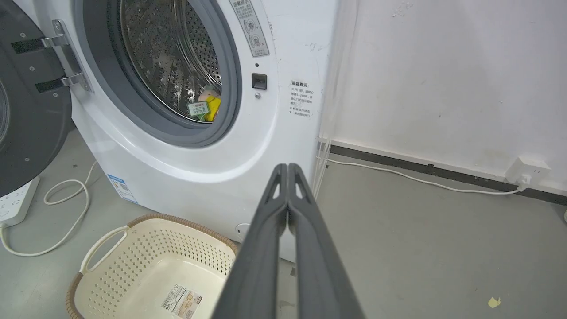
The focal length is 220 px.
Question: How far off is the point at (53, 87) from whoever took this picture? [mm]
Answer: about 409 mm

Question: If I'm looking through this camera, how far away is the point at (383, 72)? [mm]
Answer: about 703 mm

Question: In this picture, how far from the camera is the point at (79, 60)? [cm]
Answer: about 41.7 cm

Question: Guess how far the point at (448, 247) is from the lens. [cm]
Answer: about 62.2 cm

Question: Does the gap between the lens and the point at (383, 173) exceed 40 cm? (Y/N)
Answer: Y

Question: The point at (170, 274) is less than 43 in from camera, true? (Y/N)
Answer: Y

